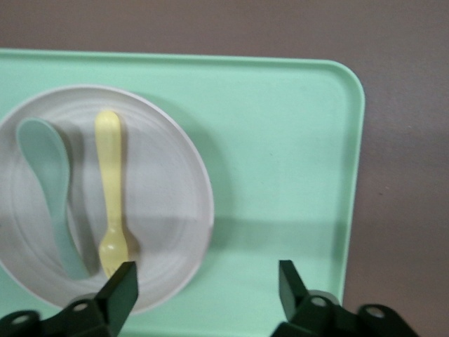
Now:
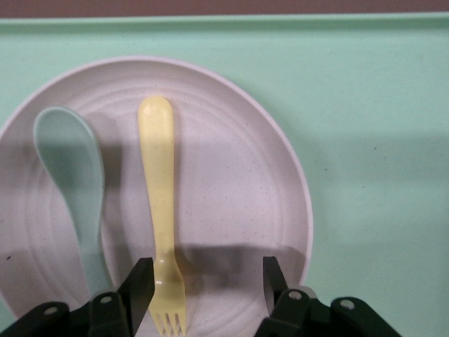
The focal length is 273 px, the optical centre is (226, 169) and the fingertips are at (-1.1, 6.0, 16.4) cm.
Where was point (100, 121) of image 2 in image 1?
[67, 127]
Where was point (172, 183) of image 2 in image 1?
[119, 175]
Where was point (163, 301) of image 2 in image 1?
[113, 260]
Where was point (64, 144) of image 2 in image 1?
[39, 144]
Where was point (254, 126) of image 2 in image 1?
[177, 136]
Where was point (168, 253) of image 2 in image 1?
[117, 225]
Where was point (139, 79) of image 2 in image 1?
[95, 98]
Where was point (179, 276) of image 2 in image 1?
[124, 242]
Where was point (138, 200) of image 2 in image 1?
[95, 185]
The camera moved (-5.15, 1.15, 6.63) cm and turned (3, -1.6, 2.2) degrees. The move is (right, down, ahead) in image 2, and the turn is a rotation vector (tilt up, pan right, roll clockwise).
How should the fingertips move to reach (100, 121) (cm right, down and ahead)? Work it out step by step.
Match in image 1: (67, 127)
Lens distortion: small
Without the rotation = (67, 127) rotated by (-3, 1.6, -2.2) degrees = (77, 148)
Parallax in y = 148 − 121 = 27 px
Pixels from centre = 148 − 169 = -21 px
Depth = (focal length × move down − pixels from centre × move ahead) ÷ parallax = (273 × 1.15 − (-21) × 6.63) ÷ 27 = (313.95 − (-139.23)) ÷ 27 = 453.18 ÷ 27 = 16.8 cm
Right of the camera = (x − centre x) × depth ÷ focal length = (100 − 226) × 16.8 ÷ 273 = -7.8 cm
Down from the camera = (y − centre y) × depth ÷ focal length = (121 − 169) × 16.8 ÷ 273 = -3.0 cm
Offset = (right, down, depth) − fingertips = (-7.8, -3.0, 16.8) − (-1.1, 6.0, 16.4) = (-6.7, -9.0, 0.4) cm
Between the fingers? no
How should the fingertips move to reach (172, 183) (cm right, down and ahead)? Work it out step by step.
Match in image 1: (119, 175)
Lens distortion: small
Without the rotation = (119, 175) rotated by (-3, 1.6, -2.2) degrees = (128, 193)
Parallax in x = 128 − 172 = -44 px
Pixels from centre = 128 − 226 = -98 px
Depth = (focal length × move right − pixels from centre × move ahead) ÷ parallax = (273 × (-5.15) − (-98) × 6.63) ÷ (-44) = (-1405.95 − (-649.74)) ÷ (-44) = -756.21 ÷ (-44) = 17.2 cm
Right of the camera = (x − centre x) × depth ÷ focal length = (172 − 226) × 17.2 ÷ 273 = -3.4 cm
Down from the camera = (y − centre y) × depth ÷ focal length = (183 − 169) × 17.2 ÷ 273 = 0.9 cm
Offset = (right, down, depth) − fingertips = (-3.4, 0.9, 17.2) − (-1.1, 6.0, 16.4) = (-2.3, -5.1, 0.8) cm
Between the fingers? no
